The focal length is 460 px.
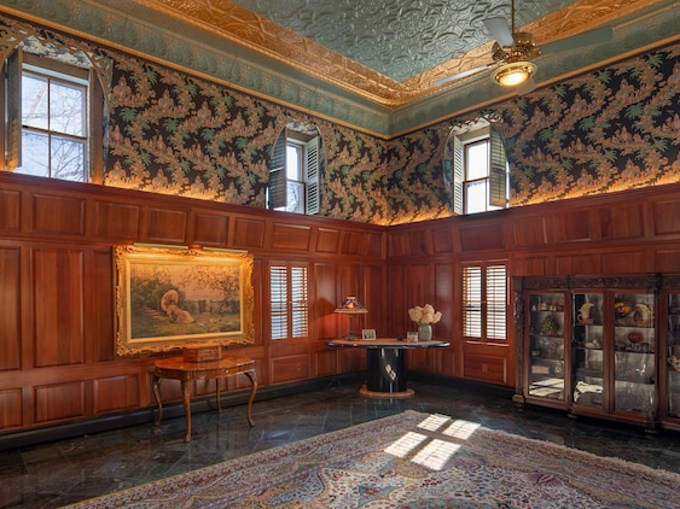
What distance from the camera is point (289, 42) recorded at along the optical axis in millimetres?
6028

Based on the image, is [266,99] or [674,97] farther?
[266,99]

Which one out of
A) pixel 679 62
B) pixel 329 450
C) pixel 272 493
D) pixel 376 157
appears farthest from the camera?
pixel 376 157

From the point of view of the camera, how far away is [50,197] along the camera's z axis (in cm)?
473

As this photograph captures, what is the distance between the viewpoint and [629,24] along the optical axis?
5.67m

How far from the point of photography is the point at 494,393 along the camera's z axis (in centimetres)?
678

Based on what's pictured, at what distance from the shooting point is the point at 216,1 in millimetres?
5164

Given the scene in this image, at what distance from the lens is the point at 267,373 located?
6551mm

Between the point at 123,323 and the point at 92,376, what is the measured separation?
2.11 feet

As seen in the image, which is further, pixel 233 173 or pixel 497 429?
pixel 233 173

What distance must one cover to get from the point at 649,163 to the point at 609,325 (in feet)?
6.56

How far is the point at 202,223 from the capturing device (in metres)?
5.89

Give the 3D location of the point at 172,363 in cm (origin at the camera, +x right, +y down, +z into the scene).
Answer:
(-185, 121, 505)

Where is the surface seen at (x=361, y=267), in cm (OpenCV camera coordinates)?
(37, 22, 791)

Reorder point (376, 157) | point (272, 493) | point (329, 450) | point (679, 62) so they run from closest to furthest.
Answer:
point (272, 493) < point (329, 450) < point (679, 62) < point (376, 157)

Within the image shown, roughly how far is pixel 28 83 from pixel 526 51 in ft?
16.7

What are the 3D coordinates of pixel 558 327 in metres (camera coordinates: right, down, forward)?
(2.78, 0.93, 5.99)

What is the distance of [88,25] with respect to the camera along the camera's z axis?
5.10m

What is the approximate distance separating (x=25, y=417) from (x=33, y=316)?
1.02 m

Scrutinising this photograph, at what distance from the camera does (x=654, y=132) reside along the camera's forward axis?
5.63 m

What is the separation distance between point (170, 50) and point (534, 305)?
5691 mm

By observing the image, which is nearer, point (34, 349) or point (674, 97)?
point (34, 349)

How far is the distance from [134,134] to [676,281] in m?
6.31
